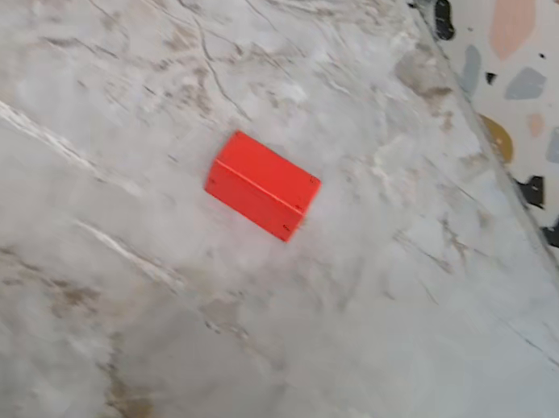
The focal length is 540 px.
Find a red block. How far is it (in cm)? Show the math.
Location: (251, 180)
Endpoints: (217, 158), (306, 213)
Size in the image = sqrt((306 - 217)^2 + (213 - 158)^2) = 105 px
Physical size ≈ 5.7 cm
Distance = focal length * physical size / size in the image = 540 * 5.7 / 105 = 29.3 cm
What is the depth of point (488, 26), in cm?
50.2
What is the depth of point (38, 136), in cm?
31.8
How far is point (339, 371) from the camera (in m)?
0.281
